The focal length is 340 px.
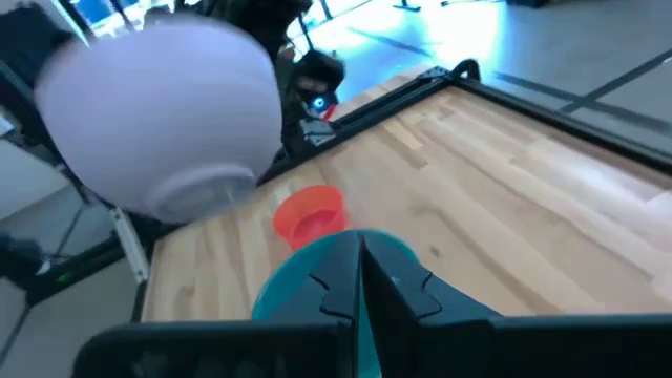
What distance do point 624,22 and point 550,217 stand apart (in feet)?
9.654

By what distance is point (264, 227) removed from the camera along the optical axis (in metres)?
0.616

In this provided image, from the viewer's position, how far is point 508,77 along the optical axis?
95.34 inches

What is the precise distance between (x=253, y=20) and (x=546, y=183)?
416 mm

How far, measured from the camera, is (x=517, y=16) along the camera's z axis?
318.6 centimetres

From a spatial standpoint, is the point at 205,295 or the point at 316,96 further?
the point at 205,295

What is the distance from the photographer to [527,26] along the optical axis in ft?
9.590

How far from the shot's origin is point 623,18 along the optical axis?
2.456 metres

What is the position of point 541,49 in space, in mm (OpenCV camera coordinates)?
(1542, -1035, 2541)

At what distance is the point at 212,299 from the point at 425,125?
1.627 feet

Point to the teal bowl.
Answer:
[288,277]

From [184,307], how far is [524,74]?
2602 mm

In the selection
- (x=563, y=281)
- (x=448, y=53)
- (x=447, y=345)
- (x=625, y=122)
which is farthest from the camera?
(x=448, y=53)

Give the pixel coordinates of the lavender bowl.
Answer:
(158,116)

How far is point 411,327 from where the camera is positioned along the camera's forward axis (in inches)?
2.54

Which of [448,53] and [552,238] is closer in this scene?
[552,238]

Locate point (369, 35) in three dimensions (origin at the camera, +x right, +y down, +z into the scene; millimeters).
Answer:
(423, -1923, 4294)

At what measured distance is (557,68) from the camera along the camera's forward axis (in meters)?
2.271

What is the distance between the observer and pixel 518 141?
21.35 inches

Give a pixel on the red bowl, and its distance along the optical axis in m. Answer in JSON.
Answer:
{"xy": [313, 213], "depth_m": 0.586}
